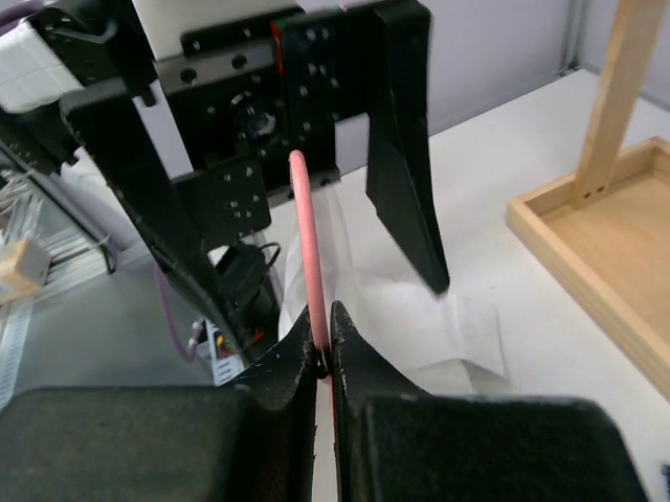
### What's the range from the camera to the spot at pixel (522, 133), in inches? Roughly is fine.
about 29 in

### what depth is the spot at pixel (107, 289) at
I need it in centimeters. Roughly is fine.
about 76 cm

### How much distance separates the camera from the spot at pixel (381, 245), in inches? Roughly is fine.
about 26 in

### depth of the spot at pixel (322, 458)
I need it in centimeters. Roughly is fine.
about 12 cm

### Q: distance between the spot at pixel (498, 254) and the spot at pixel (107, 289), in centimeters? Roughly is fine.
about 69 cm

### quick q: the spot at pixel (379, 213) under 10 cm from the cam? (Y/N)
N

